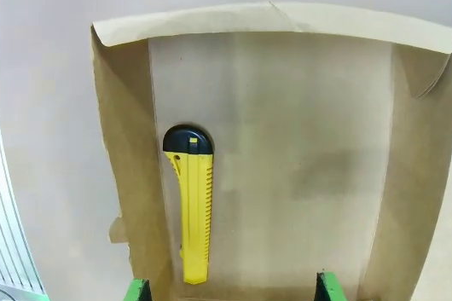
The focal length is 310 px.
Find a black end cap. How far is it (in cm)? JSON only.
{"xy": [188, 141], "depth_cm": 21.8}
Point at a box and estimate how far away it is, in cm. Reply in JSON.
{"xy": [411, 181], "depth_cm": 17.5}
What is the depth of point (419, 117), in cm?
16.0
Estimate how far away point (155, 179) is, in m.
0.23
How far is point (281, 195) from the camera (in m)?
0.24
